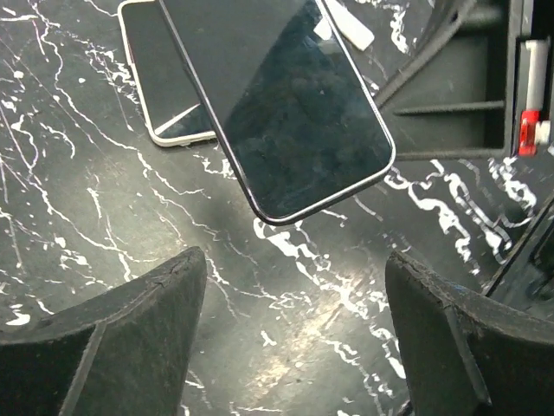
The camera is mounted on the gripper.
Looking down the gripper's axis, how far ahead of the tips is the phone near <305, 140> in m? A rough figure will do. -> 0.05 metres
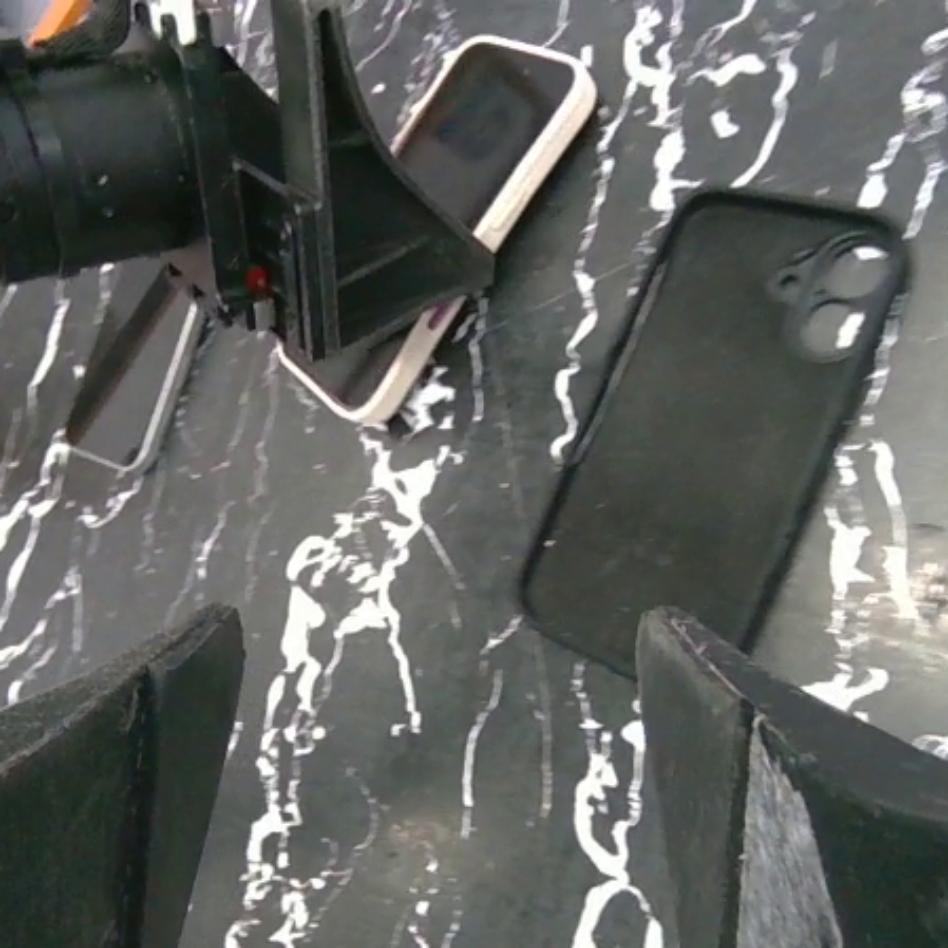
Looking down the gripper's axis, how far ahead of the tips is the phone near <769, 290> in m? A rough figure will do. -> 0.15 metres
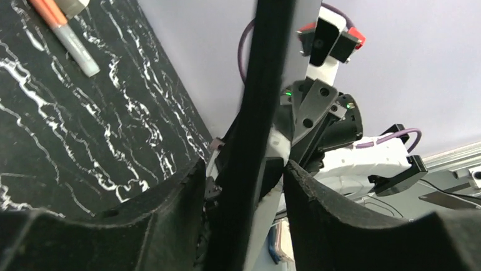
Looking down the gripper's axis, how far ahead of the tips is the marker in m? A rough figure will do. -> 0.26 metres
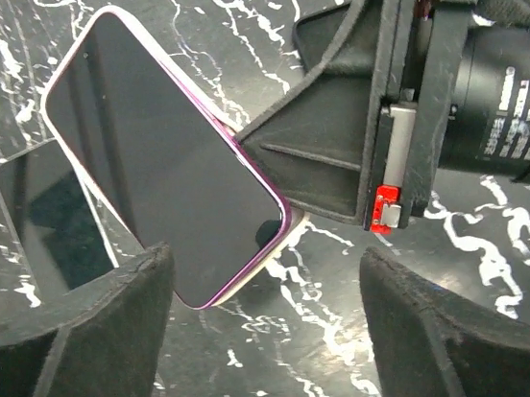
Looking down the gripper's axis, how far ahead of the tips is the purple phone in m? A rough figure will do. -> 0.06 metres
